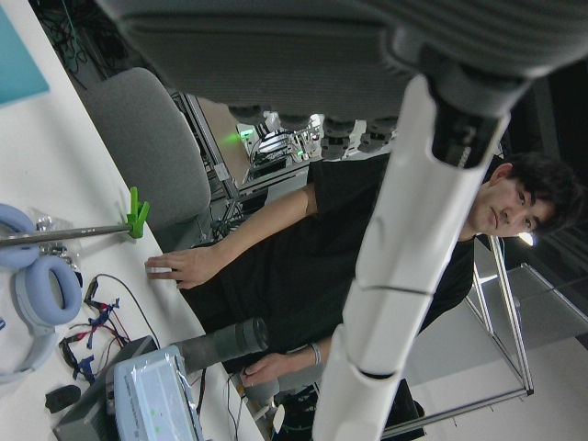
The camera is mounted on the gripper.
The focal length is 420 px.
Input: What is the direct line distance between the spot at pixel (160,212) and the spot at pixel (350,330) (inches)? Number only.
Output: 49.3
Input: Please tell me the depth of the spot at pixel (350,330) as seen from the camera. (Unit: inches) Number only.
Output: 8.2
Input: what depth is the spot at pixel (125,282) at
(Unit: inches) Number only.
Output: 36.9
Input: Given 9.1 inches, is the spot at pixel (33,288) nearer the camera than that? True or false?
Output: False
